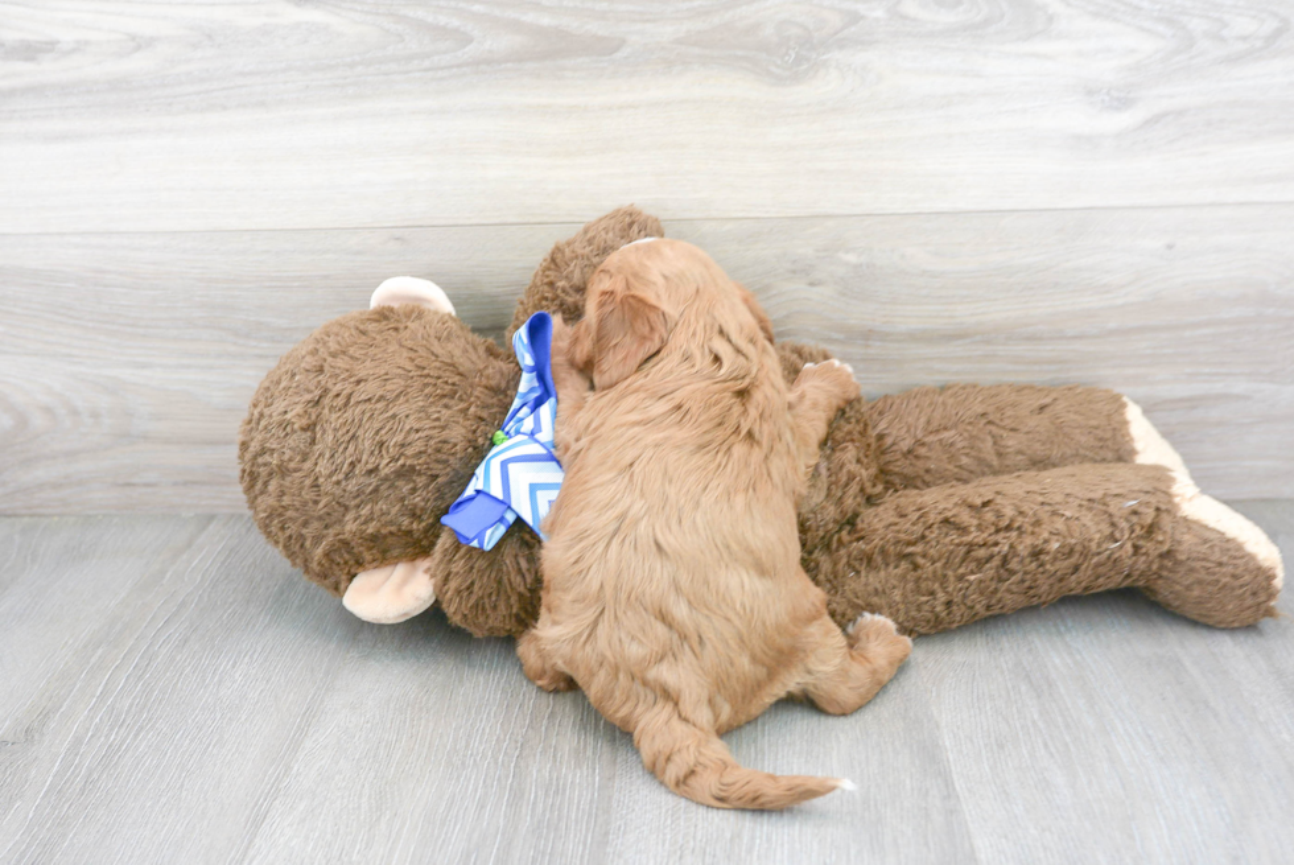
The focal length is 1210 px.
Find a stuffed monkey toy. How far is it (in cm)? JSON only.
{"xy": [865, 509], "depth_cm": 68.7}
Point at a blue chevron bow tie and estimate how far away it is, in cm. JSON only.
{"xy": [516, 450], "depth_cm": 63.0}
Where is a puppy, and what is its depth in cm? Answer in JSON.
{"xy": [692, 530], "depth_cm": 57.5}
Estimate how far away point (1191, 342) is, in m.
0.747
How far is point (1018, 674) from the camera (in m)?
0.651
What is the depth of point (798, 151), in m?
0.700
